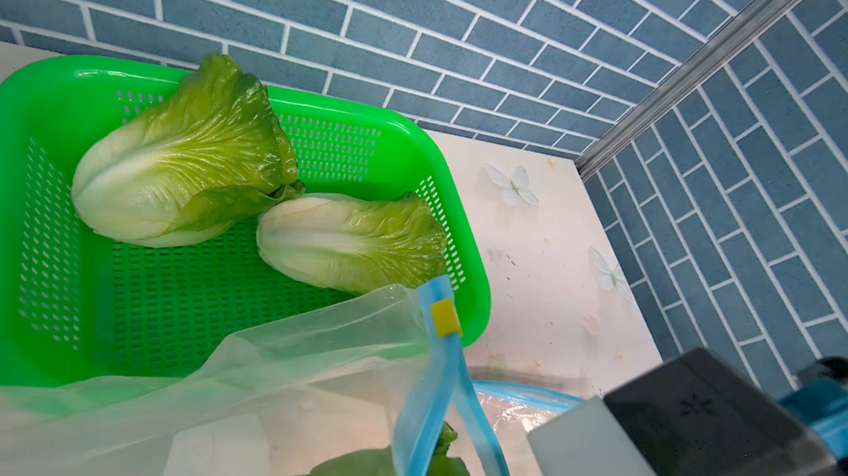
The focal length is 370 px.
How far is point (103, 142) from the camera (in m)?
0.285
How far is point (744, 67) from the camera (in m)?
0.572
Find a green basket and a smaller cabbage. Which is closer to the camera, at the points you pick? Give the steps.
Green basket: at (12, 89), depth ≈ 25.6 cm
Smaller cabbage: at (350, 244), depth ≈ 33.7 cm
Compare the depths: 25.6 < 33.7
Answer: green basket
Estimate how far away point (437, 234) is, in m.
0.359
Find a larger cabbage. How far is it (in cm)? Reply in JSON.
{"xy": [177, 158], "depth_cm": 28.2}
